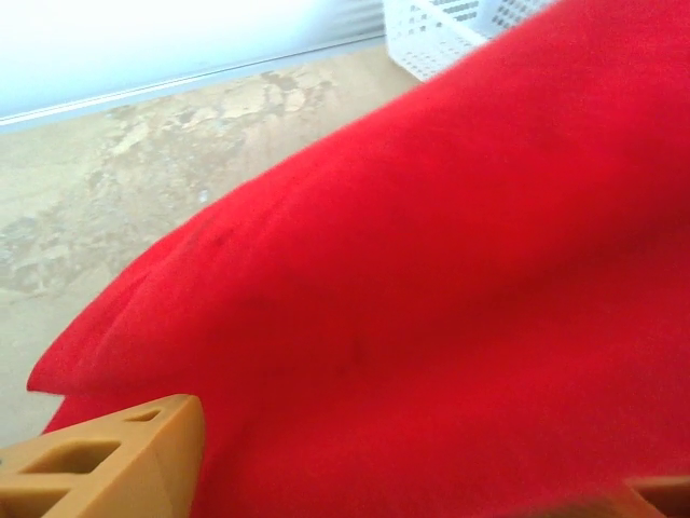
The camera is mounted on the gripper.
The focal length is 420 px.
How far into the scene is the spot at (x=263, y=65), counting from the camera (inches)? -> 20.3 in
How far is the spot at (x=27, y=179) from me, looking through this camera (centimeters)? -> 36.7 cm
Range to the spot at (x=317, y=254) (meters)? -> 0.102 m
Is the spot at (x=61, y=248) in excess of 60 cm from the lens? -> No
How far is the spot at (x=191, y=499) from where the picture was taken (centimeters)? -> 8.9 cm
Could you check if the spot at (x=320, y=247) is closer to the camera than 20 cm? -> Yes
